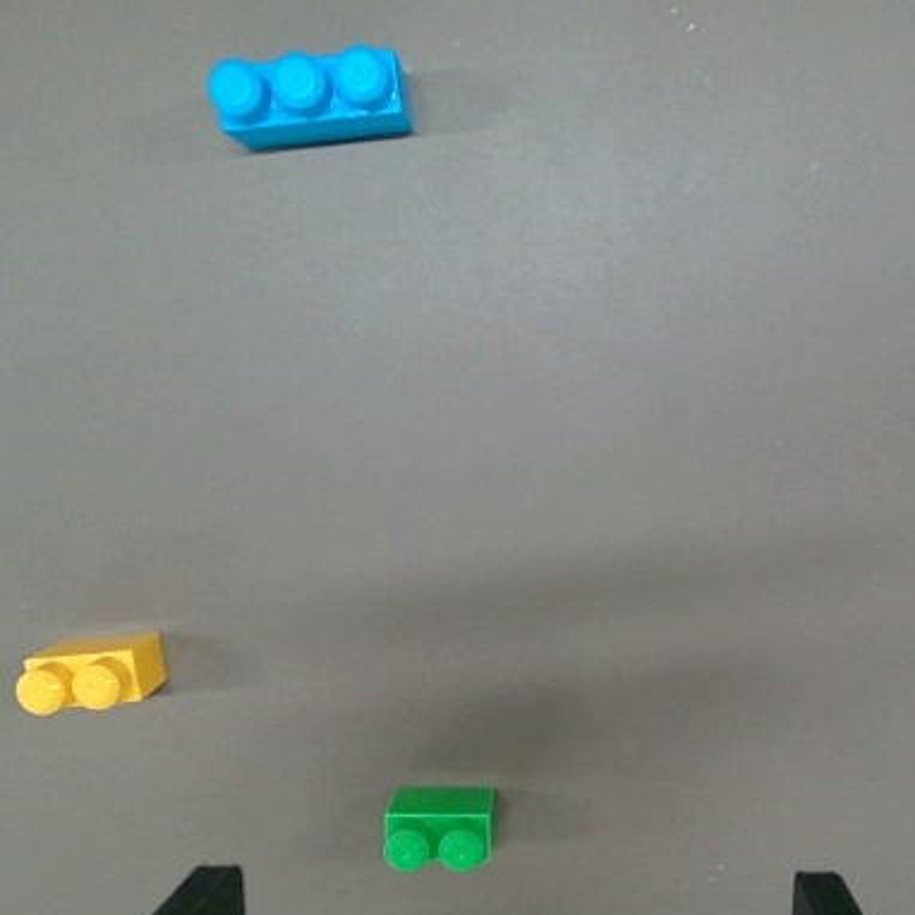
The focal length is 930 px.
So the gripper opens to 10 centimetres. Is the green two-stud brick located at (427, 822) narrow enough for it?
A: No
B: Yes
B
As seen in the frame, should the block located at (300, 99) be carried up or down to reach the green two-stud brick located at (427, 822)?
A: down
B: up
A
